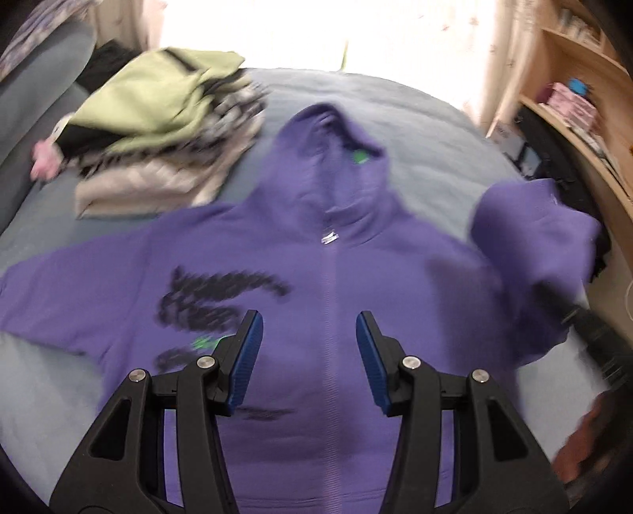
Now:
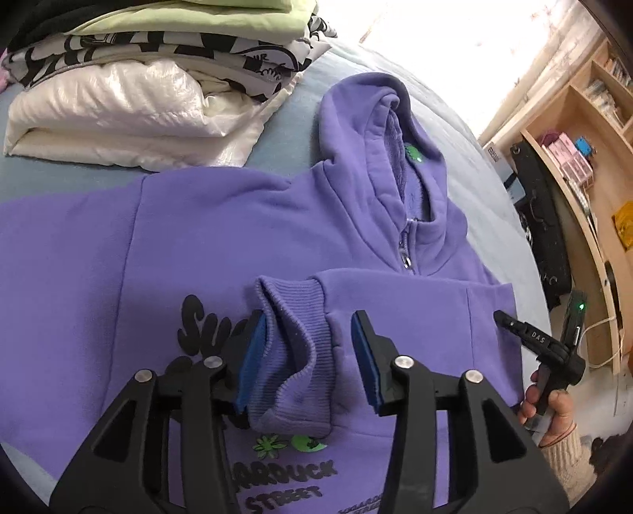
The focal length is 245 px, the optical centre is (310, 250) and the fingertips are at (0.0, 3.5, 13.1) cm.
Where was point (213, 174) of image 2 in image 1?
[185, 213]
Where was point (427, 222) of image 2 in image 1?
[345, 207]
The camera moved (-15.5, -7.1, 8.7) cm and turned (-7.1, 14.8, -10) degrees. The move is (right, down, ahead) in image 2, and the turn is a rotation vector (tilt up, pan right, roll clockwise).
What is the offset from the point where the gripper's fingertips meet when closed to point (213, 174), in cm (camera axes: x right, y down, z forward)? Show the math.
Same point in image 1: (185, 213)
Lens distortion: too large to triangulate
Estimated depth ≈ 16.8 cm
Right of the camera ≈ -7.4 cm
Down from the camera ≈ -5.8 cm
From the fingertips = (right, down, depth) − fingertips = (-7.4, -5.8, 16.8) − (0.0, 3.5, 13.1) = (-7.4, -9.3, 3.7) cm
Between the fingers? no
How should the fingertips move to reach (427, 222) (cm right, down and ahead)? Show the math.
Same point in image 1: (345, 207)
Lens distortion: small
With the camera's turn undone = (345, 207) rotated by (7.1, -14.8, 10) degrees = (292, 177)
Parallax in x = 292 − 427 = -135 px
Pixels from centre = 292 − 310 = -18 px
Depth = (focal length × move right − pixels from centre × move ahead) ÷ parallax = (245 × (-15.5) − (-18) × 8.7) ÷ (-135) = (-3797.5 − (-156.6)) ÷ (-135) = -3640.9 ÷ (-135) = 27.0 cm
Right of the camera ≈ 14.1 cm
Down from the camera ≈ -3.4 cm
From the fingertips = (right, down, depth) − fingertips = (14.1, -3.4, 27.0) − (0.0, 3.5, 13.1) = (14.1, -6.9, 13.9) cm
Between the fingers? no
